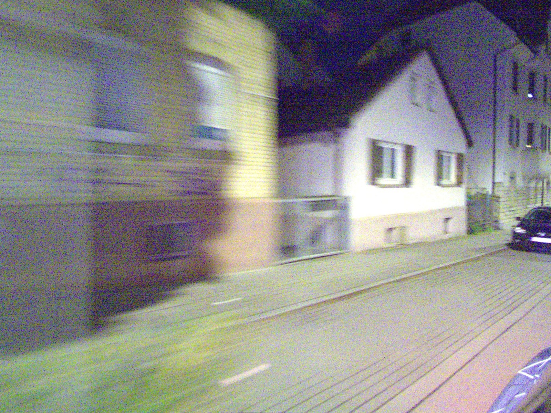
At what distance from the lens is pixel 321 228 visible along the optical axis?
33.8ft

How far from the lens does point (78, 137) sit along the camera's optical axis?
462 centimetres

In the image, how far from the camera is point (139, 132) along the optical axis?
5236 mm

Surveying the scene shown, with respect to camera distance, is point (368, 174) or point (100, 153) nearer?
point (100, 153)

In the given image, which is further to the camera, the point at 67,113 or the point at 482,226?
the point at 482,226

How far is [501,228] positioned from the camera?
1926 centimetres

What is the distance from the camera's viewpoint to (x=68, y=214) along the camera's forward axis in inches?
177

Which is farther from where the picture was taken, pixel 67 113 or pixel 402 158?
pixel 402 158

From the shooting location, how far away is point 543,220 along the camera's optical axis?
1148 cm

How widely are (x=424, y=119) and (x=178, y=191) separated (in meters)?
9.80

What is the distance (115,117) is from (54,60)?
3.78 meters

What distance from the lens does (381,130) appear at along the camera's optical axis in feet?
33.7

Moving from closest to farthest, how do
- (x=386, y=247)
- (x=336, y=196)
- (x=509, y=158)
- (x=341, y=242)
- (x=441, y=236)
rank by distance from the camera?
(x=336, y=196) → (x=341, y=242) → (x=386, y=247) → (x=441, y=236) → (x=509, y=158)

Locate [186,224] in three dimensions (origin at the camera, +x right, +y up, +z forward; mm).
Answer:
(-1567, -297, 5880)

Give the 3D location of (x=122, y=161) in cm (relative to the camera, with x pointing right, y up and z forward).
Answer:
(-234, 66, 507)

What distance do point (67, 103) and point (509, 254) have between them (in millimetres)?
11579

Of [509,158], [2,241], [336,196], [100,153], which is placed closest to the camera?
[2,241]

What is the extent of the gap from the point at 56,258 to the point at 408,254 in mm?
8145

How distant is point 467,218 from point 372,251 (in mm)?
9967

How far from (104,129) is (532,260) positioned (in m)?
10.6

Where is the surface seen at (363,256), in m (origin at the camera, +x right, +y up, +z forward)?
(2.14, -1.20, 8.58)

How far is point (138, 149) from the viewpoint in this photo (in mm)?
5151

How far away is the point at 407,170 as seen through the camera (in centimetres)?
1131
